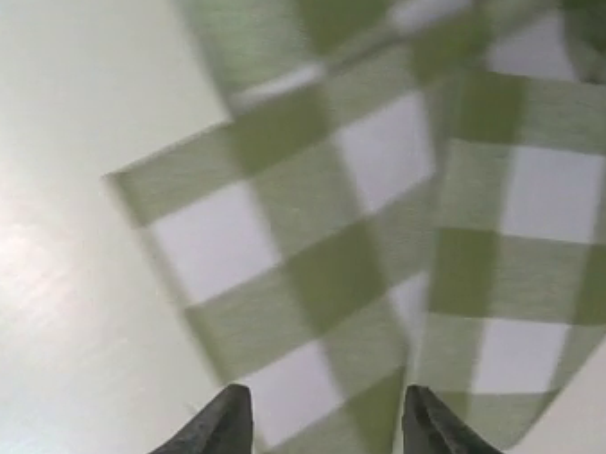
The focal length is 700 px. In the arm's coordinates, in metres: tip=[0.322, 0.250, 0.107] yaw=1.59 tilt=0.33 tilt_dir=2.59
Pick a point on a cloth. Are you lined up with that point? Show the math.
Cloth: pixel (497, 90)
Spot straight below the gripper: (287, 256)
Gap right in the image ≈ 0.060 m
Gap up in the image ≈ 0.041 m
Image right, in the arm's axes = (cos(yaw), sin(yaw)) = (cos(1.59), sin(1.59)) = (-0.019, 1.000)
Image up, in the arm's axes = (-sin(yaw), cos(yaw)) = (-1.000, -0.019)
Move = gap right · image right + gap up · image up = 0.060 · (-0.019, 1.000) + 0.041 · (-1.000, -0.019) = (-0.042, 0.059) m
Target = tip + move = (0.322, 0.250) + (-0.042, 0.059) = (0.280, 0.309) m
Distance to move = √((-0.042)² + 0.059²) = 0.072 m
Lined up (within 0.02 m)? 0.072 ≥ 0.02, so no
